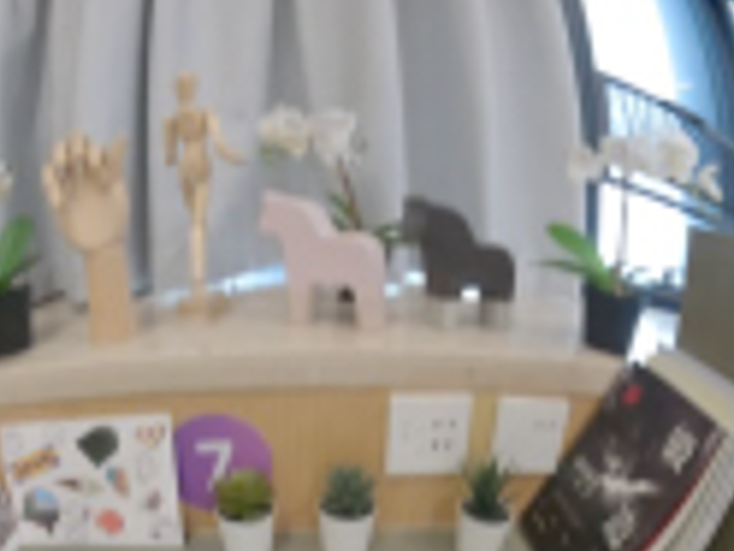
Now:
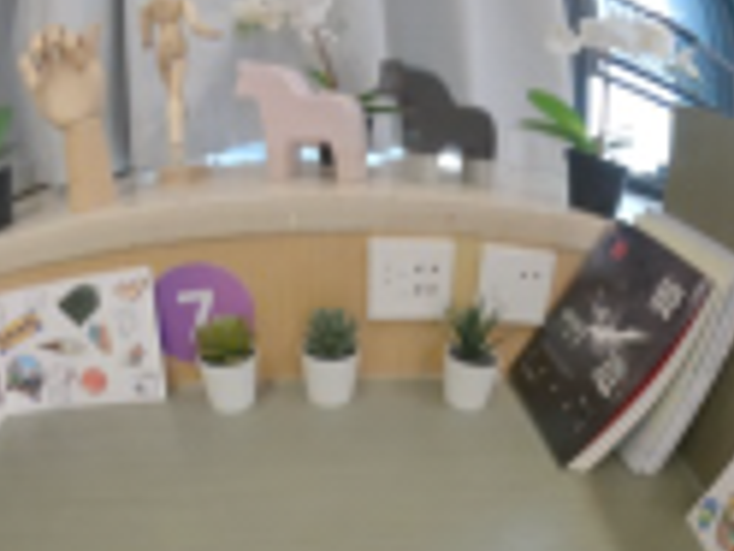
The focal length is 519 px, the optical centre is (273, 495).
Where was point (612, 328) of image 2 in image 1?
[624, 479]
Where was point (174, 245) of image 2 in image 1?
[195, 394]
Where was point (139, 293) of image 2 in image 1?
[157, 440]
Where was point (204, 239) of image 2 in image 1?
[225, 390]
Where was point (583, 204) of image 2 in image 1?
[596, 343]
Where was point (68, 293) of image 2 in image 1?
[86, 433]
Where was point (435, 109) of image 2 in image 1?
[456, 250]
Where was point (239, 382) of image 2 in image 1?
[257, 539]
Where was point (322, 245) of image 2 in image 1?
[342, 401]
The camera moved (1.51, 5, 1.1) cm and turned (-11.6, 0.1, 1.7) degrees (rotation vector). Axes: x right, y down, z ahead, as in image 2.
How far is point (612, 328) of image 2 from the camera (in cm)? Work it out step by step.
In image 1: (624, 479)
Lens distortion: too large to triangulate
Depth ~ 40.7 cm
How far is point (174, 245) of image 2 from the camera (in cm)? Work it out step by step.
In image 1: (195, 394)
Lens distortion: too large to triangulate
Depth ~ 47.6 cm
